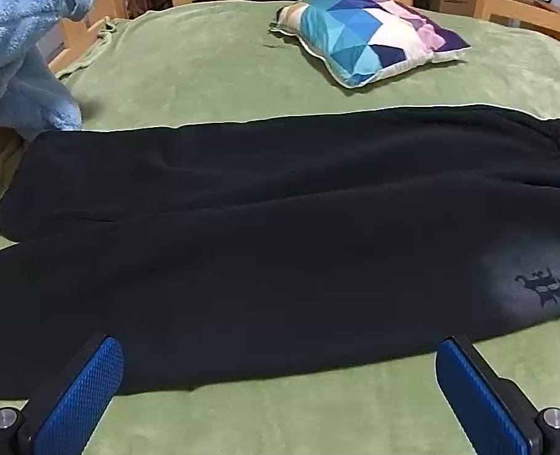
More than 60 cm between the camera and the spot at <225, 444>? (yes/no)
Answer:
no
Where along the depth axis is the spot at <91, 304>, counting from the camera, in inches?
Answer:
Close to 13.7 in.
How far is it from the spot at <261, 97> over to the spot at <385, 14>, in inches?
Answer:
About 12.8 in apart.
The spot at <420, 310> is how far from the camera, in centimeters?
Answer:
34.4 cm.
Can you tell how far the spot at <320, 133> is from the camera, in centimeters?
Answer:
Depth: 51.9 cm.
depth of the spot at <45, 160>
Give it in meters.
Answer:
Approximately 0.472 m.
